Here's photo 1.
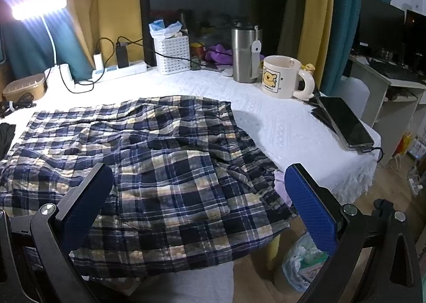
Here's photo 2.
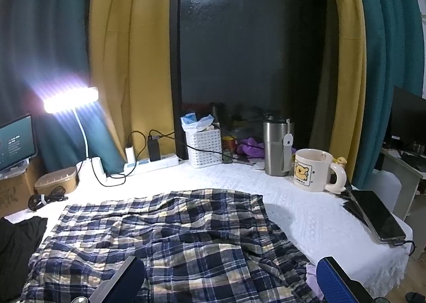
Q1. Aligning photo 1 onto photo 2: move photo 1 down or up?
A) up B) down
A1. B)

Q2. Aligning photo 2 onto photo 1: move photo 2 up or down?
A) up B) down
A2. A)

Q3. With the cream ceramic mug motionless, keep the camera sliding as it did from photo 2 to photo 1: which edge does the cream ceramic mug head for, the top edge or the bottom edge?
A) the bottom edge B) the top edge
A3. B)

